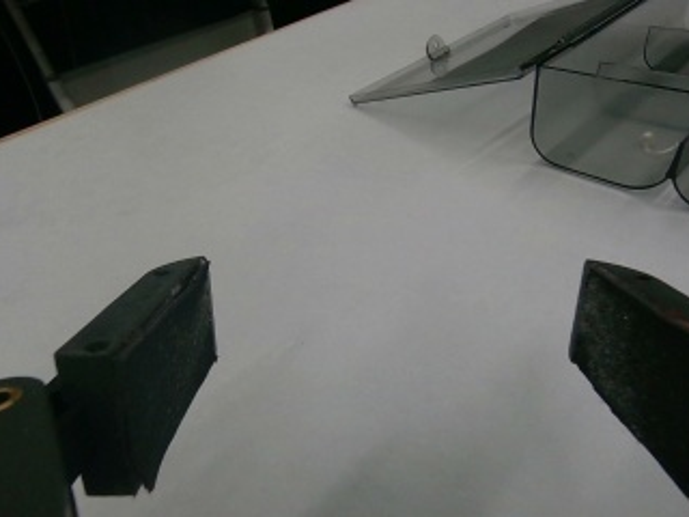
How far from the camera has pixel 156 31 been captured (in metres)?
1.023

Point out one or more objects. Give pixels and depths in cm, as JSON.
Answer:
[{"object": "box", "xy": [647, 119], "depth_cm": 18.0}]

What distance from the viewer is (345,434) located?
0.434 ft

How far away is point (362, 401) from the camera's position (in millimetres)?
139

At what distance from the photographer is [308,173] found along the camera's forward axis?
0.238 meters

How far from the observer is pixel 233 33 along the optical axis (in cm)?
110.2

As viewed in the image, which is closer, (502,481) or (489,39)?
(502,481)

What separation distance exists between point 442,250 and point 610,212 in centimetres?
7.0

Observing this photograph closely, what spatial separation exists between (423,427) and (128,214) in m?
0.179

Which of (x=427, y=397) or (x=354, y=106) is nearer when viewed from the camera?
(x=427, y=397)

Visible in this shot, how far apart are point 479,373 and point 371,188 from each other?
10.8cm

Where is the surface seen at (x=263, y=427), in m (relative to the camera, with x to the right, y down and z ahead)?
(-0.024, 0.050, 0.137)

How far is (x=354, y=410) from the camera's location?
13.7 centimetres

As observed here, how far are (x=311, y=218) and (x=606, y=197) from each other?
0.124 m

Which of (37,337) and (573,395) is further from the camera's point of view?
(37,337)

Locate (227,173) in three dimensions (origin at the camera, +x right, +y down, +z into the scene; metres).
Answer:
(-0.062, -0.045, 0.249)

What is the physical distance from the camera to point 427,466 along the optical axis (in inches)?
4.83

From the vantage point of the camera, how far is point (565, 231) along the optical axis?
180 mm
